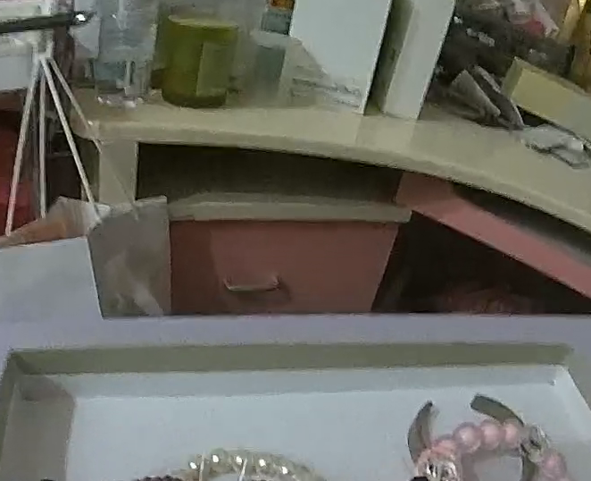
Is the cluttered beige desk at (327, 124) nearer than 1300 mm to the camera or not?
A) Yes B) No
A
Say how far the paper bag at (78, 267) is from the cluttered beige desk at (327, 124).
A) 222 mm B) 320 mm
B
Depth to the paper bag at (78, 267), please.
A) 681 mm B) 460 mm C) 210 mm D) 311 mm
B
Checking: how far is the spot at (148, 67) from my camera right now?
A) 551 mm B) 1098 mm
A
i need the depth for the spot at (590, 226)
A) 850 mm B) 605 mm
B
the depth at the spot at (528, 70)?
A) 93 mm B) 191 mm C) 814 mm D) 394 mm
C
